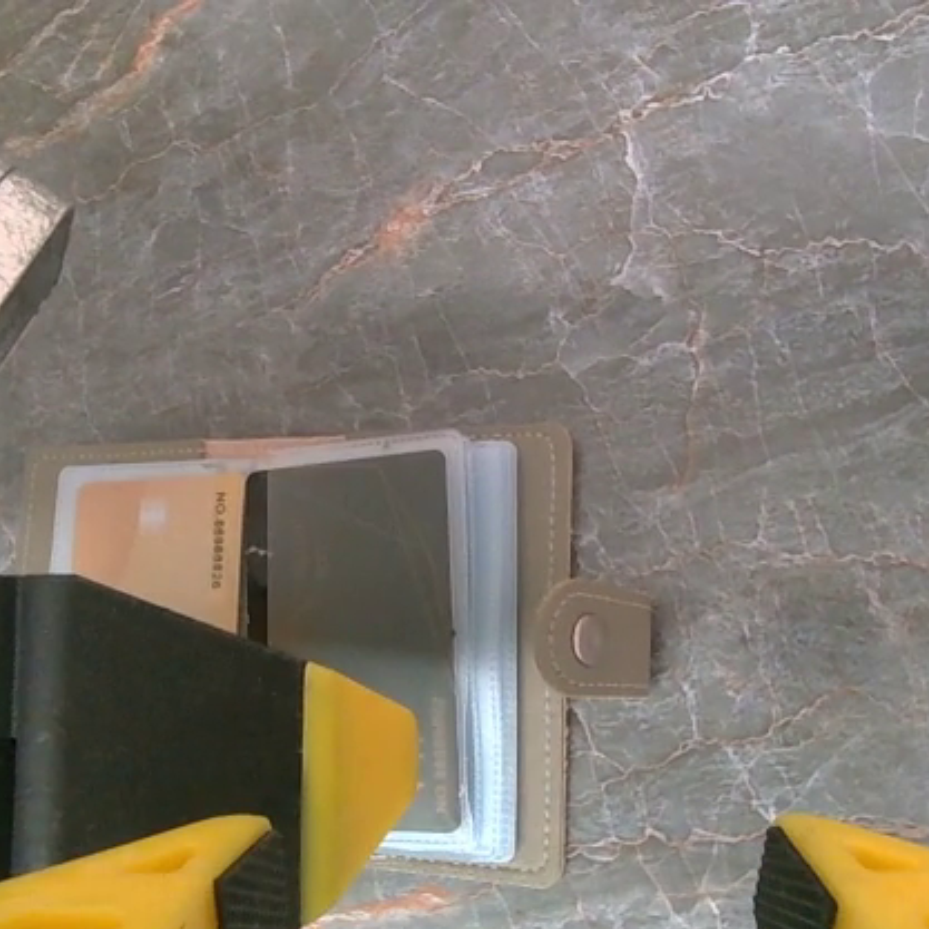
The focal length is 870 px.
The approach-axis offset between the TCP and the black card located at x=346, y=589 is 112 mm.
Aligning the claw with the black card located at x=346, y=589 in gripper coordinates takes 41 mm to the left and 31 mm down.
